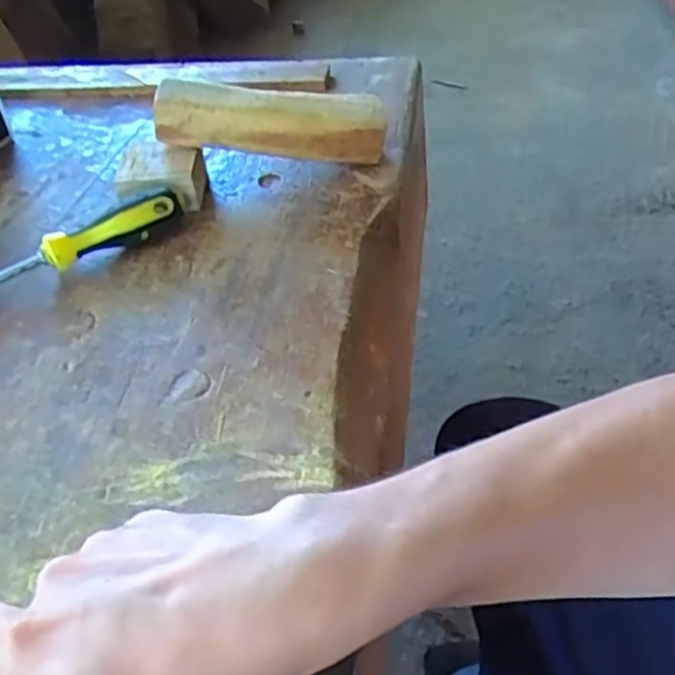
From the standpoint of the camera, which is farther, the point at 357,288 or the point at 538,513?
the point at 357,288

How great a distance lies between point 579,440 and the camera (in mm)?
274

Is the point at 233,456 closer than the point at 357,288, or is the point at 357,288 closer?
the point at 233,456

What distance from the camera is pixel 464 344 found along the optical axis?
138.4 cm

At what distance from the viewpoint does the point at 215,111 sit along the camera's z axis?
53.5 centimetres

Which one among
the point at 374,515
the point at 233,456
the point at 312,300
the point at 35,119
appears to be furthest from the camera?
the point at 35,119

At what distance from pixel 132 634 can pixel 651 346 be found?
4.212 feet

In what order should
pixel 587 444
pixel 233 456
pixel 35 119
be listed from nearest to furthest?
1. pixel 587 444
2. pixel 233 456
3. pixel 35 119

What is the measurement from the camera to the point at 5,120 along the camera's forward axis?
682 mm

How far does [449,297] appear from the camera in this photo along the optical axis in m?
1.49

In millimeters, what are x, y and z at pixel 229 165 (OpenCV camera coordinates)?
(-90, -143, 598)

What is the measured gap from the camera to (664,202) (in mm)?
1592

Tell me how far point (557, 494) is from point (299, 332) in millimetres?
226

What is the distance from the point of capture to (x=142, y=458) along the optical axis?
39.1cm

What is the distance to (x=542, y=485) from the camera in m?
0.26

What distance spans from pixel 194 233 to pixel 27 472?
21.7cm

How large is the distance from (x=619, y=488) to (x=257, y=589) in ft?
0.45

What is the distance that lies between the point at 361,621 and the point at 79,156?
53.3 centimetres

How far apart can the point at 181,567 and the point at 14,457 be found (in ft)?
0.68

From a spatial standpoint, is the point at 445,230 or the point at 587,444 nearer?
the point at 587,444

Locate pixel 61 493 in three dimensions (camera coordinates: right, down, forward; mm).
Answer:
(-146, 83, 381)

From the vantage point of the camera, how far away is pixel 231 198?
0.57 m

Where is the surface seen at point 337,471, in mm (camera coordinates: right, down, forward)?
(0, 70, 380)
